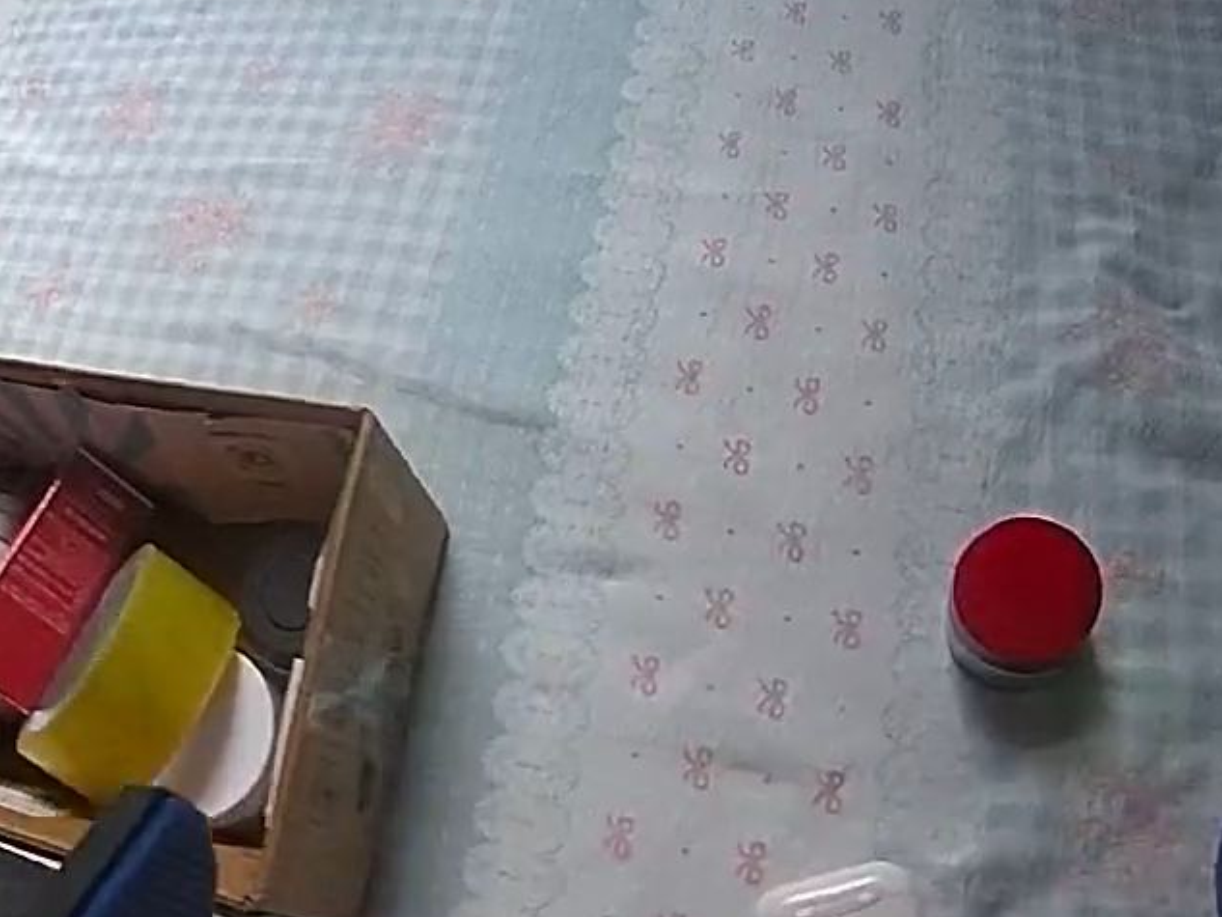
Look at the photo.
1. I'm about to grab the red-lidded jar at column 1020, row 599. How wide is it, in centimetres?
Somewhere near 5.1 centimetres.
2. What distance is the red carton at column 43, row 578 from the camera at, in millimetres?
About 381 millimetres.
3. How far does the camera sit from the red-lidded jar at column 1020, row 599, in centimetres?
The red-lidded jar at column 1020, row 599 sits about 36.5 centimetres away.
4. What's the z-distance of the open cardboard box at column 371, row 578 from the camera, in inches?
Estimated at 14.1 inches.
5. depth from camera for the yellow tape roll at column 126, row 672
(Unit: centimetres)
Depth: 33.8 centimetres.
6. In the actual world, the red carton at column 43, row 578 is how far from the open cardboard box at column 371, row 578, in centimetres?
Around 13.8 centimetres, point to point.
